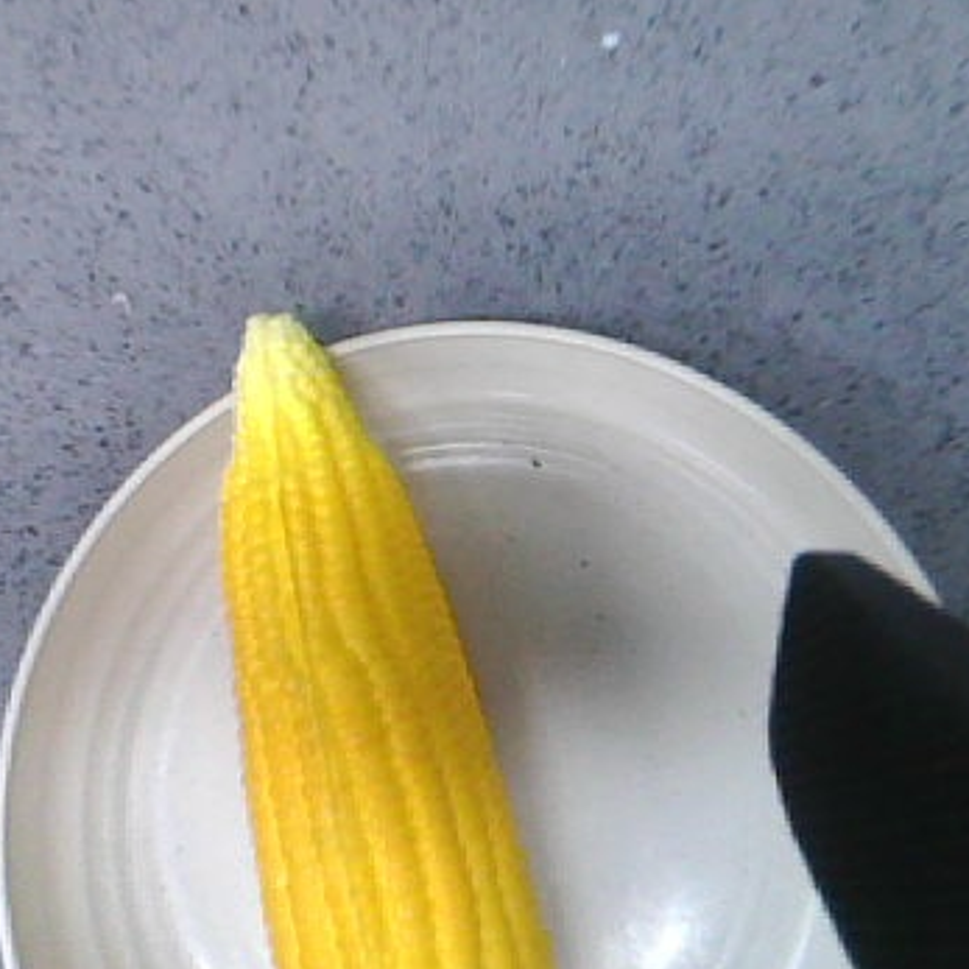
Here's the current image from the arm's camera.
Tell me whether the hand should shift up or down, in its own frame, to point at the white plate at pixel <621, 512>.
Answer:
down
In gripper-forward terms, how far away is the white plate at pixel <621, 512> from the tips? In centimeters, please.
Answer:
16.0
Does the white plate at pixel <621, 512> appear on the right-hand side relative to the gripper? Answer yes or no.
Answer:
yes
